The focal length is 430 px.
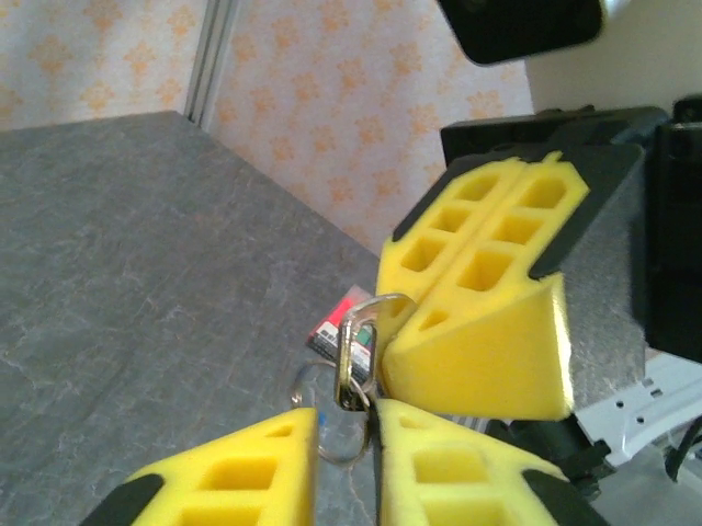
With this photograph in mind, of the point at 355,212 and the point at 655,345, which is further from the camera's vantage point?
the point at 355,212

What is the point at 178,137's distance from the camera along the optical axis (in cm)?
76.1

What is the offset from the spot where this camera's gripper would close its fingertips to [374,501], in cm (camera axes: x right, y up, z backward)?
(2.7, -19.6, -32.4)

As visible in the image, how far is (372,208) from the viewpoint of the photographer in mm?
785

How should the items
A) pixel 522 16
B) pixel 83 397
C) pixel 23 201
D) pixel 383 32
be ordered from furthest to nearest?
pixel 383 32 → pixel 23 201 → pixel 83 397 → pixel 522 16

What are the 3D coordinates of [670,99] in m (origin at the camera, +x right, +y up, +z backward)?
(0.083, 0.042, -0.109)

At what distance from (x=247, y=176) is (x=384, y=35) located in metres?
0.32

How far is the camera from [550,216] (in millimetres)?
90

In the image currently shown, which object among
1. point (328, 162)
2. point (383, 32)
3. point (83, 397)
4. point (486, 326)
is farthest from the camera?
point (328, 162)

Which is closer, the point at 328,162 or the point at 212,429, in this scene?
the point at 212,429

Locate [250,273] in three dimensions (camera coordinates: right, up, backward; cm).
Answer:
(-12.8, -1.3, -58.1)

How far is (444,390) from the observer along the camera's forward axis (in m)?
0.09

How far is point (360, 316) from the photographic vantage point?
8.7cm

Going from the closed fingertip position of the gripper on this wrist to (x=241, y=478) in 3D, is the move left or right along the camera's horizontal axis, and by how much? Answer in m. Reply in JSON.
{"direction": "left", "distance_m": 0.019}

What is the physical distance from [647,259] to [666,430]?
0.35 meters

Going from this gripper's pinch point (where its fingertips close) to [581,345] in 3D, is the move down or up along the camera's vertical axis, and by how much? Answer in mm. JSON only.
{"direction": "up", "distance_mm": 18}

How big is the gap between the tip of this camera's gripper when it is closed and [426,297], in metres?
0.03

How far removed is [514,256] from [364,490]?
1.317 ft

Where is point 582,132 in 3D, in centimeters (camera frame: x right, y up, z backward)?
(5.8, 3.2, -10.4)

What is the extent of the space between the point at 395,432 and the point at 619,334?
59 millimetres

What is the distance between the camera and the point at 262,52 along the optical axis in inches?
30.20

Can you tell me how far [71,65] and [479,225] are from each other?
0.72m

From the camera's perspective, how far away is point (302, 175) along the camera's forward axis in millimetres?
828

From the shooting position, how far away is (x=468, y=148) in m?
0.14

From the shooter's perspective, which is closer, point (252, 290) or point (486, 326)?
point (486, 326)

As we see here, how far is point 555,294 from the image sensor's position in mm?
79

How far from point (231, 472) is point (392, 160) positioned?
701 mm
